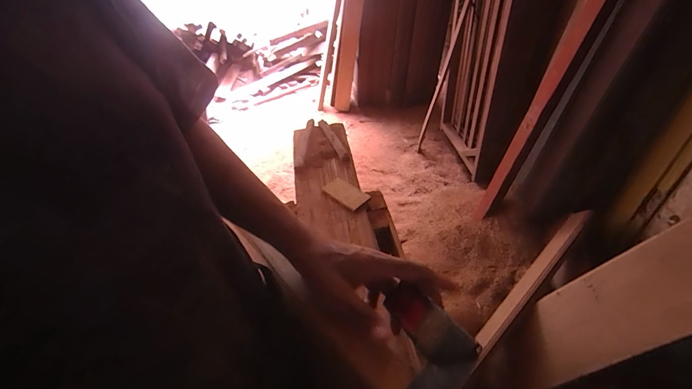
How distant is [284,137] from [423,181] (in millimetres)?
1293

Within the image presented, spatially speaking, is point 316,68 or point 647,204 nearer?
point 647,204

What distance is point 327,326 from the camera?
35.3cm

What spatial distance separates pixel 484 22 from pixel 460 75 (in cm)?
47.7

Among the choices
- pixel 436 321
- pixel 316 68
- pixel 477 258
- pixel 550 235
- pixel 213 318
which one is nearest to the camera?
pixel 436 321

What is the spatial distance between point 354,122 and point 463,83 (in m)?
0.741

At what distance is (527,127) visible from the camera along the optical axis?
106.4 cm

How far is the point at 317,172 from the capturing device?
0.853m

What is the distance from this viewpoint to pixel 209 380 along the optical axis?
1.078 ft

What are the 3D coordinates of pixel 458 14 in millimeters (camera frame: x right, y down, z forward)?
(659, -1059, 1991)

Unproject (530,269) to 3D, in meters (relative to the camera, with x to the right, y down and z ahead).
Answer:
(0.608, 0.248, 1.118)

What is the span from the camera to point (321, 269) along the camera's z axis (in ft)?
1.117

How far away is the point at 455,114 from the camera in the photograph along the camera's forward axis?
2.209 m

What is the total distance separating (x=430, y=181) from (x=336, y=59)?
136.6 cm

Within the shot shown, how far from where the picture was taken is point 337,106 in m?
2.717

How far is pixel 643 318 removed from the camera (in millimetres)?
745

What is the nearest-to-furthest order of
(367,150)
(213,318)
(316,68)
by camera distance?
1. (213,318)
2. (367,150)
3. (316,68)

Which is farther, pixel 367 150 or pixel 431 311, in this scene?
pixel 367 150

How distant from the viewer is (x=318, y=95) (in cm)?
268.4

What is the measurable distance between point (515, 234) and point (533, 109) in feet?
1.458

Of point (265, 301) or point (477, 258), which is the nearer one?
point (265, 301)

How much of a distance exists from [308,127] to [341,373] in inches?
30.89

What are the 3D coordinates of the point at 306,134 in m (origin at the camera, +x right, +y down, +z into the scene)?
(-0.118, -0.178, 0.999)
